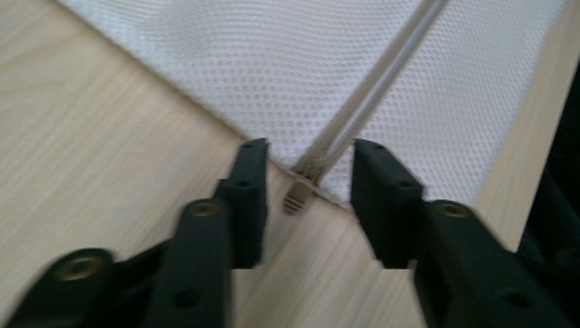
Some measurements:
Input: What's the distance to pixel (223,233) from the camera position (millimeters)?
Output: roughly 64 millimeters
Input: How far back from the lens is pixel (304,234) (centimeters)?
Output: roughly 13.9 centimeters
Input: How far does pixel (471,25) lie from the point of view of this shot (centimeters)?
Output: roughly 19.9 centimeters
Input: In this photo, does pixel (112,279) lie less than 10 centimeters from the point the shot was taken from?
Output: yep
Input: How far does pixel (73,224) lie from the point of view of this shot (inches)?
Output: roughly 4.8 inches
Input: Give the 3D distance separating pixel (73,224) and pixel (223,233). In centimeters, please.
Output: roughly 9.6 centimeters
